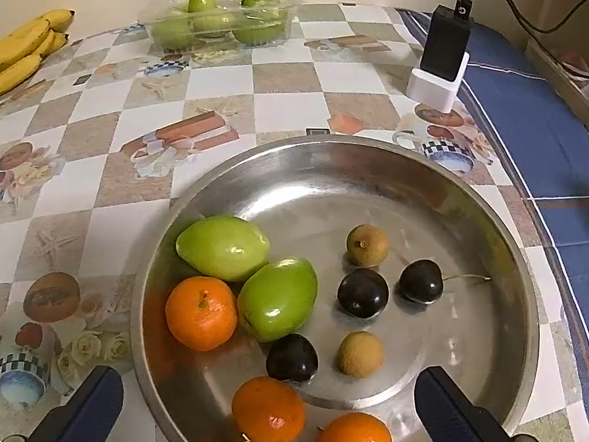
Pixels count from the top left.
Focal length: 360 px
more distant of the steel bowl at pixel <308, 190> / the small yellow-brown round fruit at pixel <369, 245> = steel bowl
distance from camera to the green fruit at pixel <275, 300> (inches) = 7.0
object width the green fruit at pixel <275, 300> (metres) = 0.046
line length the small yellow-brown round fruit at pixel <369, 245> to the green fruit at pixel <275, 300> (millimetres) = 69
